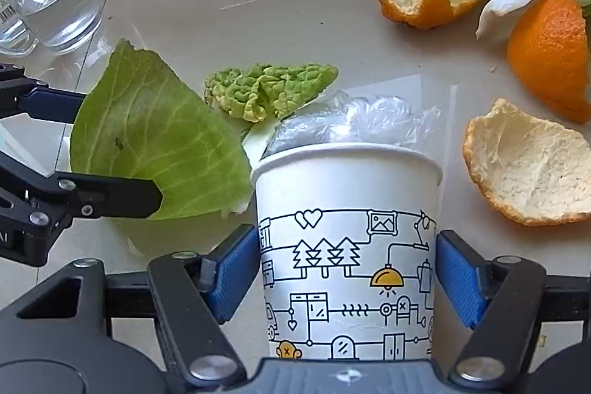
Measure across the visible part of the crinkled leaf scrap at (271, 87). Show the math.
Physical size: about 2.8 cm
Opposite edges: (271, 64), (271, 120)
Size in the image = 120 - 64 = 56 px
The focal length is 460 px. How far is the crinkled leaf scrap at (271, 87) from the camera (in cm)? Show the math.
Distance = focal length * physical size / size in the image = 460 * 2.8 / 56 = 23.0 cm
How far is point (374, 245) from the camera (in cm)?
11.3
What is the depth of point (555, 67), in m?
0.211
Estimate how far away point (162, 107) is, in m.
0.186
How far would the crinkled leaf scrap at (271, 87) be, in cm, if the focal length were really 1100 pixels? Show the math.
Distance = focal length * physical size / size in the image = 1100 * 2.8 / 56 = 55.0 cm
